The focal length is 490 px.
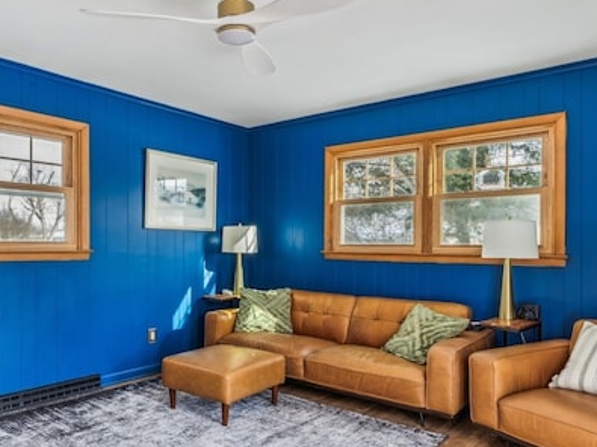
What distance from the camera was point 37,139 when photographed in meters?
3.64

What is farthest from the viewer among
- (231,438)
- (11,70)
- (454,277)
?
(454,277)

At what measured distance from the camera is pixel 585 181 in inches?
140

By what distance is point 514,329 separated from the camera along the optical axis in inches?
132

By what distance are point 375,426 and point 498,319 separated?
1.19 meters

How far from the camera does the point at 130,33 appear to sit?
9.92 ft

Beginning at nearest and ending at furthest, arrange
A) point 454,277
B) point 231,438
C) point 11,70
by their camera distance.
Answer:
point 231,438, point 11,70, point 454,277

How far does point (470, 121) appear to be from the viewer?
13.4 ft

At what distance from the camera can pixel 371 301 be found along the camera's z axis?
423 centimetres

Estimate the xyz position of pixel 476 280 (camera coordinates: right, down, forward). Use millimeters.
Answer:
(1404, 453, 3976)

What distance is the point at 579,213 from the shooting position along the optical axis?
3.56 meters

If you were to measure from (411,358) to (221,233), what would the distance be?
2486mm

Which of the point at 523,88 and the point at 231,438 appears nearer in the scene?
the point at 231,438

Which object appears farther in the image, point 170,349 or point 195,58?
point 170,349

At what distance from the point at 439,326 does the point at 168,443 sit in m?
1.99

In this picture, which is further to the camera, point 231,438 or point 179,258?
point 179,258

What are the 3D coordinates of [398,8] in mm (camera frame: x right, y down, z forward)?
(539, -1174, 2773)

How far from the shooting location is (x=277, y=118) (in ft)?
17.0

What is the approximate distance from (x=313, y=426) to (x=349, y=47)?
250 centimetres

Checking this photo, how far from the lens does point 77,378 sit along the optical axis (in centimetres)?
379

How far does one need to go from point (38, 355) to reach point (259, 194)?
276 centimetres

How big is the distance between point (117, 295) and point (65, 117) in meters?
1.52

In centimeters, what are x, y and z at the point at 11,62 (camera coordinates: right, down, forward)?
(-206, -115, 346)
